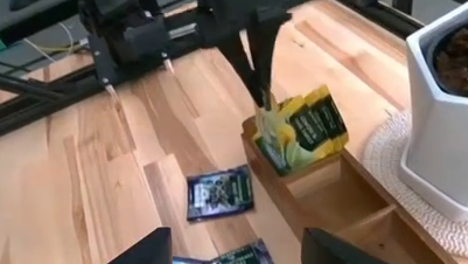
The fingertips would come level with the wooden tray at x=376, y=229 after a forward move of 19.4cm.
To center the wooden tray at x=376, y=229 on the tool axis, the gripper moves 13.5cm to the right and 10.1cm down.
